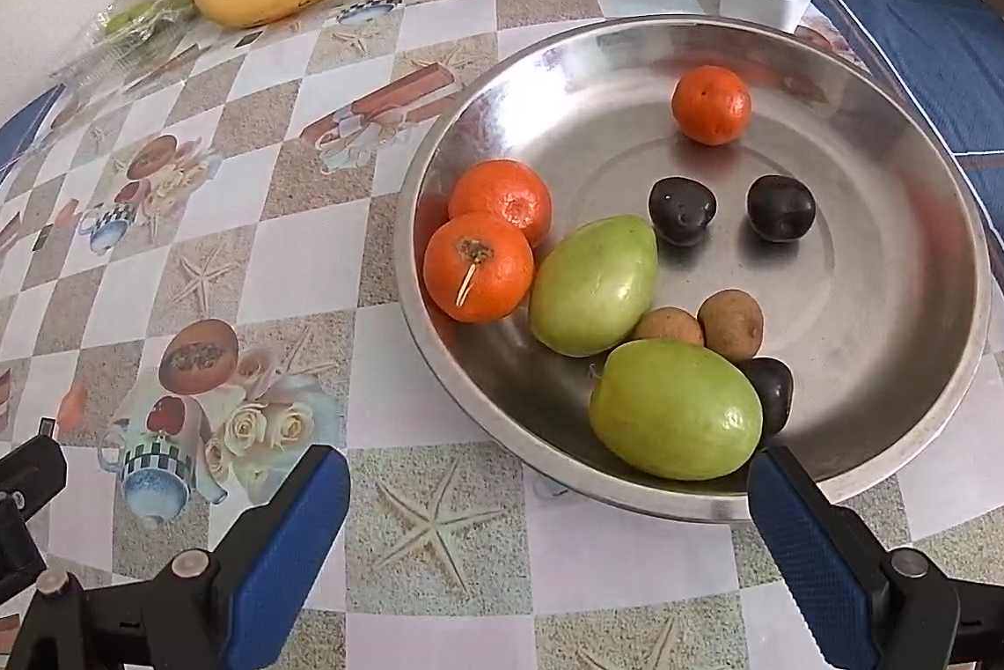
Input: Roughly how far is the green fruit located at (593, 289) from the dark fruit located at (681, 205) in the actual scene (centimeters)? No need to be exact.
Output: Somewhere around 6 centimeters.
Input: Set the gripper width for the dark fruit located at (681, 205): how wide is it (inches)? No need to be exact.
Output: 1 inch or so.
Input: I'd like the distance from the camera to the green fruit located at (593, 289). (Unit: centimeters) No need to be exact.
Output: It's 17 centimeters away.
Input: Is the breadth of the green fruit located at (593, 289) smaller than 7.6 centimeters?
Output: Yep
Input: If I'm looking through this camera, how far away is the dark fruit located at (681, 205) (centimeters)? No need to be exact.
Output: Estimated at 20 centimeters.
